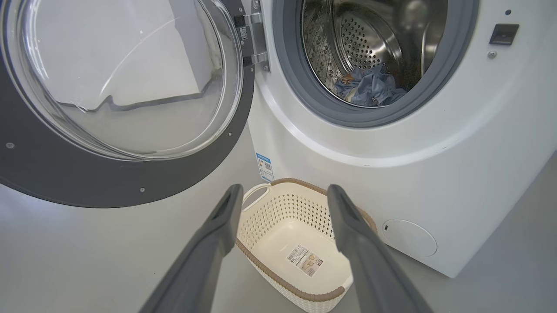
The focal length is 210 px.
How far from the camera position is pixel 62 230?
0.657 m

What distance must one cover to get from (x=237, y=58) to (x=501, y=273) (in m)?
0.694

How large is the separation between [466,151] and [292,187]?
0.351 meters

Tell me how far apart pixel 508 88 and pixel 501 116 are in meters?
0.032

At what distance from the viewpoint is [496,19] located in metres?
0.214

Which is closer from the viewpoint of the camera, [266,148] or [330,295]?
[330,295]

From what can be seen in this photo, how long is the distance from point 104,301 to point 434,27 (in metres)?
1.009

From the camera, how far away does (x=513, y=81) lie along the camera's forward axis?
0.737ft

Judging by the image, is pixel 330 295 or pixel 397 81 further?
pixel 397 81

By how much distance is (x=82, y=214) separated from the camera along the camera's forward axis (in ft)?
2.326

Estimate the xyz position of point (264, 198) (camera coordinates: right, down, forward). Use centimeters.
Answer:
(-3.2, 10.7, 52.8)

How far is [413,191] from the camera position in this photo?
0.368 metres

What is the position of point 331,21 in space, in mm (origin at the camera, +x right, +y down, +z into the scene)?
(153, -383, 604)

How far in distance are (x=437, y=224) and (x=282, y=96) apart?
392mm

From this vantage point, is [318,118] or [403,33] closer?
[318,118]

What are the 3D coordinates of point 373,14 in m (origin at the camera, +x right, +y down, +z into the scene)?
(0.257, -0.378, 0.562)

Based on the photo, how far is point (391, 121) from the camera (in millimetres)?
355

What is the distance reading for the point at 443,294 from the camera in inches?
15.69

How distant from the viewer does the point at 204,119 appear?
16.40 inches

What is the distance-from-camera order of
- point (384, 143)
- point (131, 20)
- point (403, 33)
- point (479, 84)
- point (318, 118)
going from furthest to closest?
point (403, 33) → point (318, 118) → point (384, 143) → point (131, 20) → point (479, 84)

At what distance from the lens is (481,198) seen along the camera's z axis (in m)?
0.298

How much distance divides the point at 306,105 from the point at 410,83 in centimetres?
32.9

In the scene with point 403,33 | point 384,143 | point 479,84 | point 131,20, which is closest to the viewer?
point 479,84
